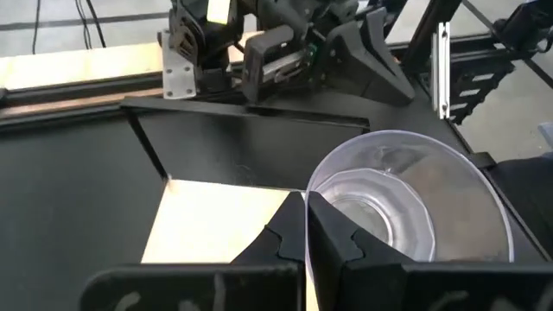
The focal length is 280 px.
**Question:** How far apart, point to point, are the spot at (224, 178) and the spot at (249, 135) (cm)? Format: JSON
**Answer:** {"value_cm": 7.9}

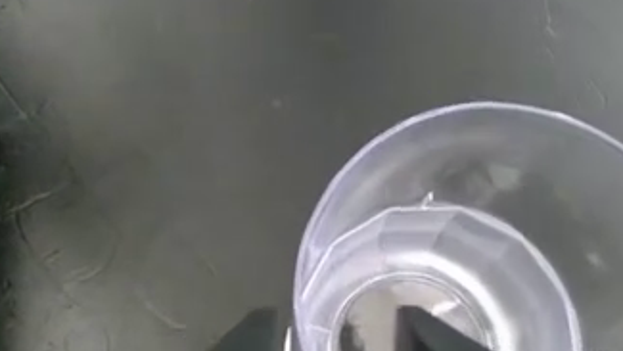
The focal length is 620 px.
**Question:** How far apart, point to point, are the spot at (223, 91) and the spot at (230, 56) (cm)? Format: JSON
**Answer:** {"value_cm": 1.3}

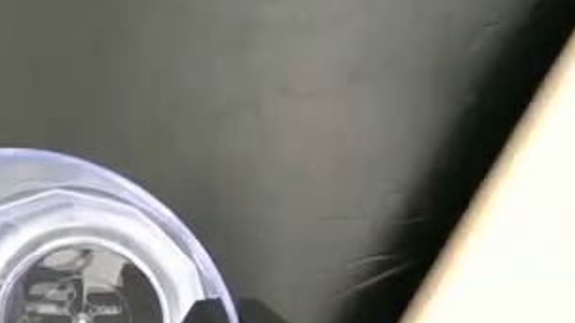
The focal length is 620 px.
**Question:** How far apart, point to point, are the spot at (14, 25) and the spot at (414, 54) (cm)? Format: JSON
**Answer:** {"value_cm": 14.3}

